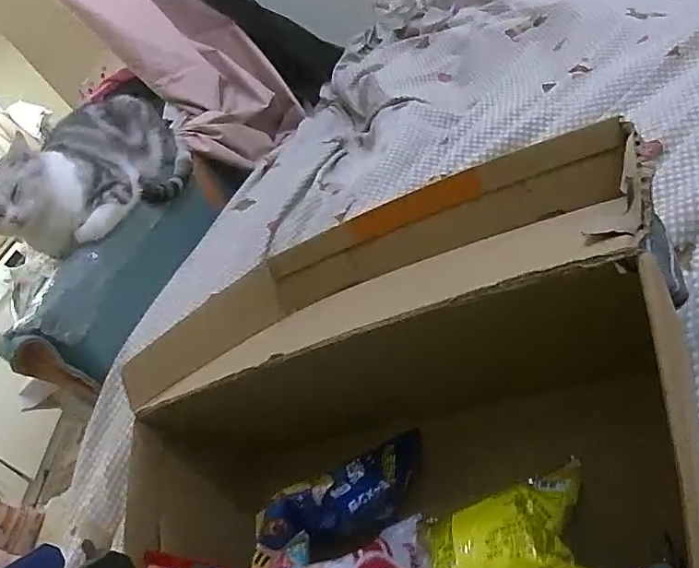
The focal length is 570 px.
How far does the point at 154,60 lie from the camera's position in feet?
3.174

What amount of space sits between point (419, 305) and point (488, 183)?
17.8 centimetres

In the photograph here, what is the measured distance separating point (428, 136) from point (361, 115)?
0.337 m

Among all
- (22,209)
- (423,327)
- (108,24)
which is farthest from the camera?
(108,24)

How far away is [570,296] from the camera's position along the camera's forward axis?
187 millimetres

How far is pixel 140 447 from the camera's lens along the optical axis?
0.304 metres

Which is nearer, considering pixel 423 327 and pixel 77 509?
pixel 423 327

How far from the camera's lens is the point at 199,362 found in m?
0.369

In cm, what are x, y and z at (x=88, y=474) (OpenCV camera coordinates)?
(-27.2, 17.7, 51.5)

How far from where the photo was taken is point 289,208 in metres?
0.768

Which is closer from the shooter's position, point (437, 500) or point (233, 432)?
point (437, 500)

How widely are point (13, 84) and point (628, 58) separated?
3.254 metres

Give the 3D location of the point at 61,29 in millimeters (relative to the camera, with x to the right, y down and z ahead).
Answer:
(-868, -806, 1431)

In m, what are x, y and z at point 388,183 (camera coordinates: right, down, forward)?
(0.043, -0.119, 0.660)

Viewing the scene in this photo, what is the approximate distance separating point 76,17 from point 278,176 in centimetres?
61.6

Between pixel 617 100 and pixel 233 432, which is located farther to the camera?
pixel 617 100

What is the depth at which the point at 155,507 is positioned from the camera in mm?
294

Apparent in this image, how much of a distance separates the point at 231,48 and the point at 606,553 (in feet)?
3.886

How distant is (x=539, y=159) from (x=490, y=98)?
409 mm

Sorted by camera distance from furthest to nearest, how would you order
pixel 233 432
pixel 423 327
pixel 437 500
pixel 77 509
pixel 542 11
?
pixel 542 11 > pixel 77 509 > pixel 233 432 > pixel 437 500 > pixel 423 327

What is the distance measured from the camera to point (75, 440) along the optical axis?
2.364 metres

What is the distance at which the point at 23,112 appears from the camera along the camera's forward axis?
2.733 m

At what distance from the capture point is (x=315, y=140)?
985 millimetres
